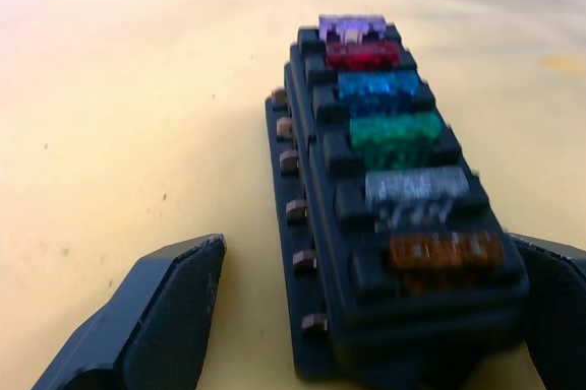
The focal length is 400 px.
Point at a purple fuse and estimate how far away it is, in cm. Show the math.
Position in the image: (350, 28)
Edge pixels: (319, 29), (385, 29)
Size in the image = 385 - 319 = 66 px
True size ~ 2.1 cm
Distance = focal length * true size / size in the image = 400 * 2.1 / 66 = 12.7 cm
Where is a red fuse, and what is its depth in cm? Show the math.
Position in the image: (370, 56)
Edge pixels: (326, 57), (398, 54)
Size in the image = sqrt((398 - 326)**2 + (57 - 54)**2) = 72 px
True size ~ 2.1 cm
Distance = focal length * true size / size in the image = 400 * 2.1 / 72 = 11.7 cm
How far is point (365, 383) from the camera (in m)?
0.09
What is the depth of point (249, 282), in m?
0.10
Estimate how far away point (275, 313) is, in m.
0.10
